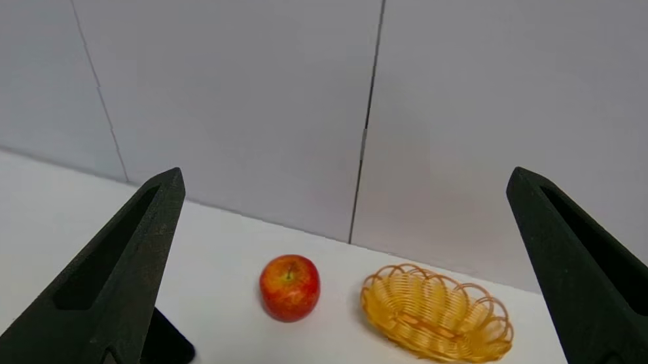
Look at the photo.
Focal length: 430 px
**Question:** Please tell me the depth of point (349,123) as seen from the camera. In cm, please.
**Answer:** ~53.2 cm

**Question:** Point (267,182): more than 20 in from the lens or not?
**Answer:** Yep

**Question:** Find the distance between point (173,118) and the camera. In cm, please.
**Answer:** ~62.0 cm

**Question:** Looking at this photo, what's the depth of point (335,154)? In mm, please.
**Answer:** ~569 mm

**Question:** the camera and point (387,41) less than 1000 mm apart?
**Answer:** Yep

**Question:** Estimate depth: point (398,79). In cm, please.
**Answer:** ~47.8 cm

